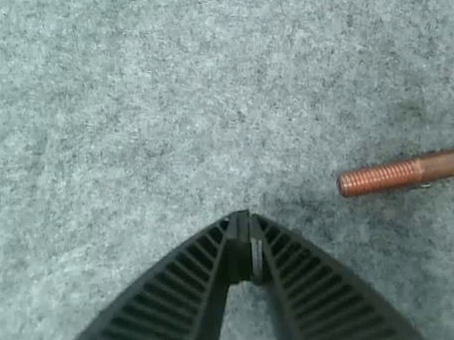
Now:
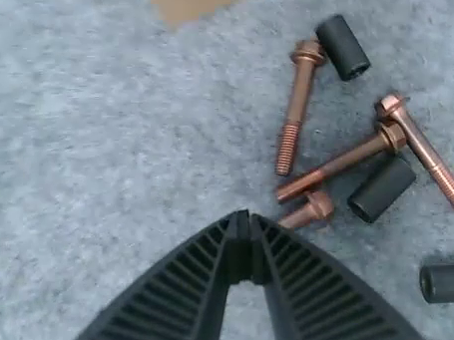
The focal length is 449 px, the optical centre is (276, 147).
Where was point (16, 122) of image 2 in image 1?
out of view
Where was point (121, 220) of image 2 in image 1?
[255, 100]
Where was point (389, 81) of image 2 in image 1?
out of view
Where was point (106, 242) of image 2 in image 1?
[230, 119]
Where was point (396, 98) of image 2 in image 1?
out of view
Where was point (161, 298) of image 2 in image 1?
on the gripper
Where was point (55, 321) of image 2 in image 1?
[140, 192]
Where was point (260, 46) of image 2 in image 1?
out of view
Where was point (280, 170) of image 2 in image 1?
out of view
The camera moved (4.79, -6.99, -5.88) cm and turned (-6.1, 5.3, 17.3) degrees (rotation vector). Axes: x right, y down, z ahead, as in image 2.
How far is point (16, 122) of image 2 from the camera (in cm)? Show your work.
In image 1: out of view, so can't triangulate
Estimated depth ≈ 24.5 cm
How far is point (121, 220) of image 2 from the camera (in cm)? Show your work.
In image 1: (255, 100)
Lens distortion: small
With the camera's turn undone = (255, 100) rotated by (6.1, -5.3, -17.3) degrees = (192, 66)
Disparity in y = 66 − 220 = -154 px
Pixels from centre = 66 − 147 = -81 px
Depth = (focal length × move down − pixels from centre × move ahead) / disparity = (449 × (-6.99) − (-81) × (-5.88)) / (-154) = (-3138.51 − 476.28) / (-154) = -3614.79 / (-154) = 23.5 cm
